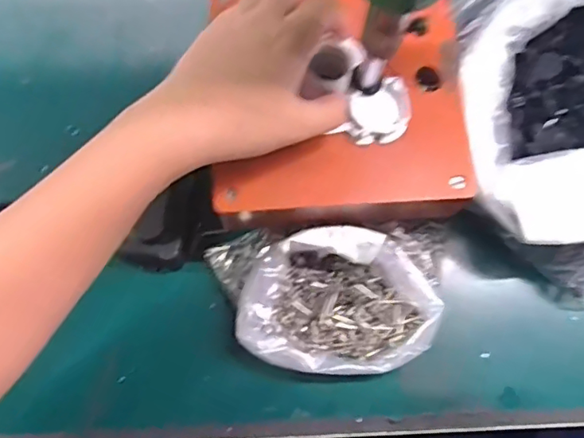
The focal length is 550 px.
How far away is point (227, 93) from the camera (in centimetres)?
25.9

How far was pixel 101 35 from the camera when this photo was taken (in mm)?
417

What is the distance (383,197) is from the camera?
1.060 feet

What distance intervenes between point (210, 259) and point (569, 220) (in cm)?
22.6

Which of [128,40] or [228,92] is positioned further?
[128,40]

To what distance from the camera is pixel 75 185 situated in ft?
0.853

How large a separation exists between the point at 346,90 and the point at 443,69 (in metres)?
0.064

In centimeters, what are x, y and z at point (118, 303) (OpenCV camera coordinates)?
(-11.6, 5.6, 37.0)

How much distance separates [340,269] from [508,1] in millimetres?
197

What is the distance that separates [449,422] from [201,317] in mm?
174

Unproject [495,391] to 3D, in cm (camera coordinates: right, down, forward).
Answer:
(13.0, 11.0, 35.3)

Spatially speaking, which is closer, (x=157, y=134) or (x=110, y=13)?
(x=157, y=134)

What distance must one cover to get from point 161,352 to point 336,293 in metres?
0.121

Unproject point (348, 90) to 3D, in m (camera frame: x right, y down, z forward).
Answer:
(0.033, -0.076, 0.325)

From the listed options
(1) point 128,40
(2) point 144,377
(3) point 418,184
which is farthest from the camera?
(1) point 128,40

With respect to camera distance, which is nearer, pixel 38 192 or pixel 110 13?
pixel 38 192

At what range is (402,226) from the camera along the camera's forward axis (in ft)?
1.204

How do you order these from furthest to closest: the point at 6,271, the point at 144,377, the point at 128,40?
the point at 128,40 > the point at 144,377 > the point at 6,271

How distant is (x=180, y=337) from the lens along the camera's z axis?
36.5 centimetres

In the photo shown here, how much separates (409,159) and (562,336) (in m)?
0.165

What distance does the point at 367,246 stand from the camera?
34.2 cm

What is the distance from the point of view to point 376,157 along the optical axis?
1.076 ft

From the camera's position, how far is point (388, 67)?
1.100ft
